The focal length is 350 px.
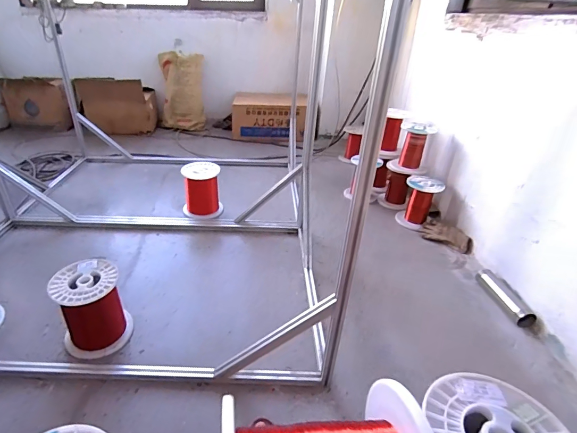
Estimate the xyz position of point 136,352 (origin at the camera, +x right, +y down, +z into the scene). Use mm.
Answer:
(-485, 433, 1073)

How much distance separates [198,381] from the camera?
101.8cm

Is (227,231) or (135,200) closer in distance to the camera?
(227,231)

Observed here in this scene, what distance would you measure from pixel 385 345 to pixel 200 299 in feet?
2.215

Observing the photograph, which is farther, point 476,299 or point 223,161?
point 223,161

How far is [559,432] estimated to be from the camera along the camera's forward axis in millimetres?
540

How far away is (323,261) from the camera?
60.35 inches

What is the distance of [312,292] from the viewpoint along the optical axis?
4.428 feet

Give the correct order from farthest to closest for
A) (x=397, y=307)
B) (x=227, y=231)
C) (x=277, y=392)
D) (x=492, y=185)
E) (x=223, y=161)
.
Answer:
(x=223, y=161), (x=227, y=231), (x=492, y=185), (x=397, y=307), (x=277, y=392)

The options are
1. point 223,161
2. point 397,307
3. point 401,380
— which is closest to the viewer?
point 401,380

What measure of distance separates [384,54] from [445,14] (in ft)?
5.306

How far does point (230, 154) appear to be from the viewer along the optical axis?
8.705 feet

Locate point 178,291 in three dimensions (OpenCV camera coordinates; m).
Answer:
(-0.433, 0.294, 1.328)

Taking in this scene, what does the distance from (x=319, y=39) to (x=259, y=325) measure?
3.500 ft

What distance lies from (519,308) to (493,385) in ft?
2.756

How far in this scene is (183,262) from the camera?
147.4cm

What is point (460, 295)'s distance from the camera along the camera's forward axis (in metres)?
1.388

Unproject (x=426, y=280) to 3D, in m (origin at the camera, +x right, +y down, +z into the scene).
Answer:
(0.539, 0.254, 1.461)

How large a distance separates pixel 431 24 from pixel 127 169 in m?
1.922

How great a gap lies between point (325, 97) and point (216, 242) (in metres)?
1.505

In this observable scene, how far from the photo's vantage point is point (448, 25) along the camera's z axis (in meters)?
1.848

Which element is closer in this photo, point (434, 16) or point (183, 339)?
point (183, 339)

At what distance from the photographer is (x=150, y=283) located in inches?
52.68
